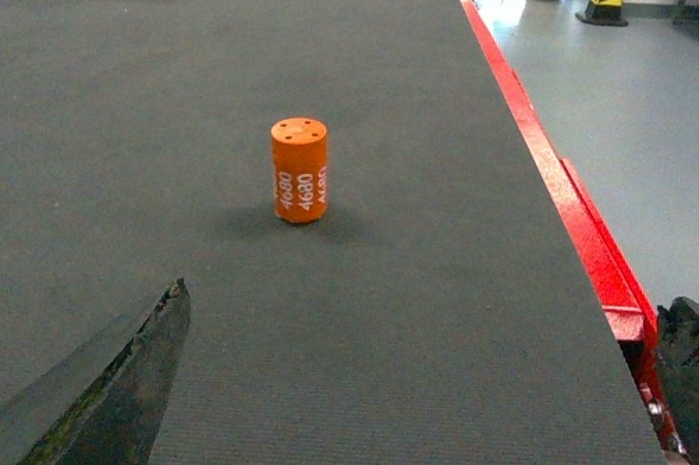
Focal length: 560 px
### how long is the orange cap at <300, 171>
0.088m

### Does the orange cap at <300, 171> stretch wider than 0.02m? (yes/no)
yes

